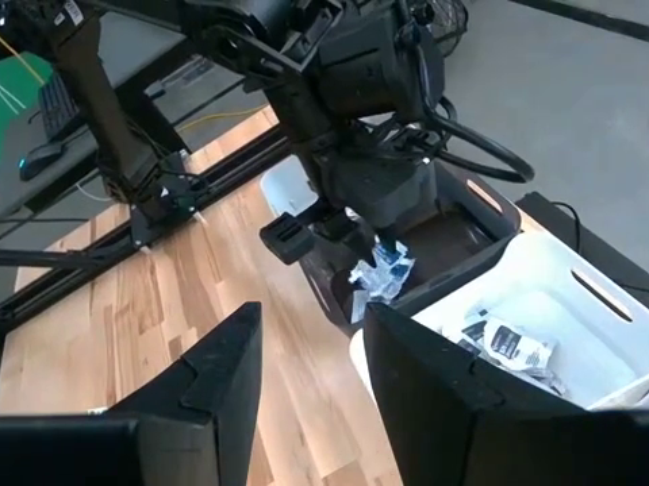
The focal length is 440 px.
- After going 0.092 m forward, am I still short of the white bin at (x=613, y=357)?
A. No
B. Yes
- B
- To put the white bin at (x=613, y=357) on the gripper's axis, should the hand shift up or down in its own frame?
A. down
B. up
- A
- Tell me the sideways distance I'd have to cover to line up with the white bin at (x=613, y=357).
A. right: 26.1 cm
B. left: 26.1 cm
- A
